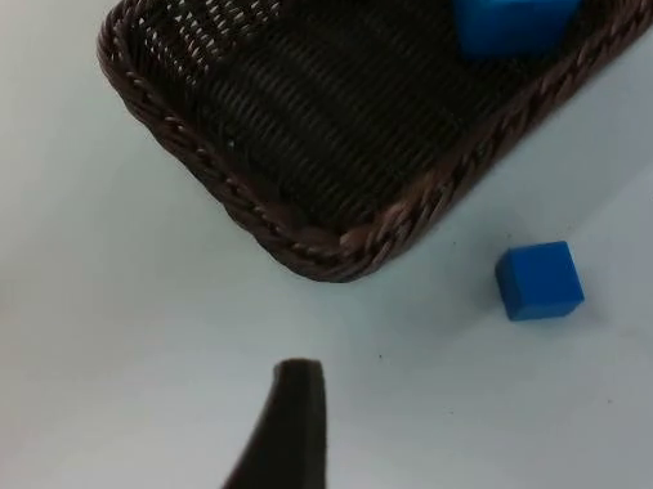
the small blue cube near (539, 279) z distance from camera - 37 centimeters
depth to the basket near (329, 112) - 42 centimeters
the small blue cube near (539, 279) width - 4 centimeters
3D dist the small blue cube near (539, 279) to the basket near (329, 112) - 14 centimeters
